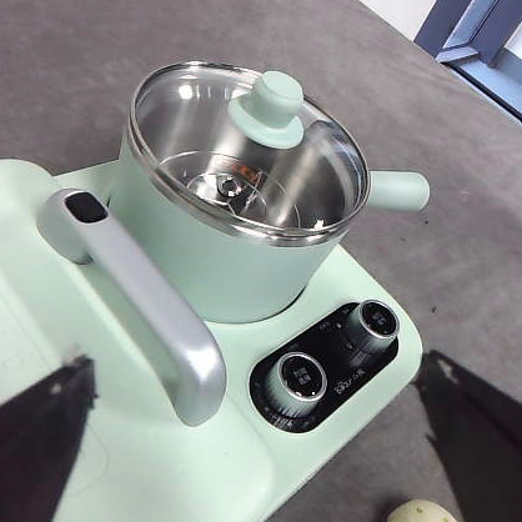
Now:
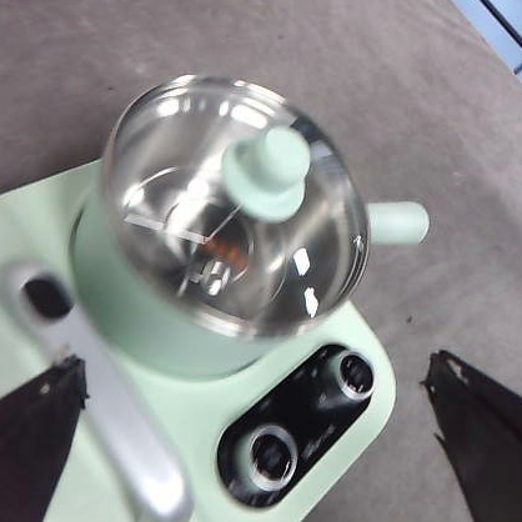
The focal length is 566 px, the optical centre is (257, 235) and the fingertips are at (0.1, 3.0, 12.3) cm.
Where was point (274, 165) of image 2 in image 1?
[273, 95]
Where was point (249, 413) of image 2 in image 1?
[278, 351]
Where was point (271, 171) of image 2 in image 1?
[271, 101]
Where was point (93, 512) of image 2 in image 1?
[137, 393]
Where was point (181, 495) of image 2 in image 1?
[216, 362]
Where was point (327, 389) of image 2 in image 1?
[353, 336]
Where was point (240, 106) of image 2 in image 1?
[240, 88]
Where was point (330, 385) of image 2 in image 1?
[355, 333]
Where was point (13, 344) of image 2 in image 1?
[57, 262]
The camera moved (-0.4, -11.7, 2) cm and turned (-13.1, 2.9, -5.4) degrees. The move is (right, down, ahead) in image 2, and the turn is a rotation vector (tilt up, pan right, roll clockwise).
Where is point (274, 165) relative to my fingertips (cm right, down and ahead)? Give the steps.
Same point in image 1: (273, 95)
Lens distortion: small
Corrected for the turn = (273, 95) rotated by (13.1, -2.9, 5.4) degrees = (265, -52)
Shift in y = -52 − 165 = -217 px
Pixels from centre = -52 − 235 = -287 px
Depth = (focal length × move down − pixels from centre × move ahead) ÷ shift = (566 × (-11.7) − (-287) × 2) ÷ (-217) = (-6622.2 − (-574)) ÷ (-217) = -6048.2 ÷ (-217) = 27.9 cm
Right of the camera = (x − centre x) × depth ÷ focal length = (274 − 257) × 27.9 ÷ 566 = 0.8 cm
Down from the camera = (y − centre y) × depth ÷ focal length = (165 − 235) × 27.9 ÷ 566 = -3.5 cm
Offset = (right, down, depth) − fingertips = (0.8, -3.5, 27.9) − (0.1, 3.0, 12.3) = (0.7, -6.5, 15.6) cm
Is that point where the fingertips would close? no
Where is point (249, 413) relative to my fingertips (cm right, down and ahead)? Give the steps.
Same point in image 1: (278, 351)
Lens distortion: small
Corrected for the turn = (278, 351) rotated by (13.1, -2.9, 5.4) degrees = (244, 220)
Shift in y = 220 − 413 = -193 px
Pixels from centre = 220 − 235 = -15 px
Depth = (focal length × move down − pixels from centre × move ahead) ÷ shift = (566 × (-11.7) − (-15) × 2) ÷ (-193) = (-6622.2 − (-30)) ÷ (-193) = -6592.2 ÷ (-193) = 34.2 cm
Right of the camera = (x − centre x) × depth ÷ focal length = (249 − 257) × 34.2 ÷ 566 = -0.5 cm
Down from the camera = (y − centre y) × depth ÷ focal length = (413 − 235) × 34.2 ÷ 566 = 10.8 cm
Offset = (right, down, depth) − fingertips = (-0.5, 10.8, 34.2) − (0.1, 3.0, 12.3) = (-0.6, 7.8, 21.9) cm
Is that point where the fingertips would close? no
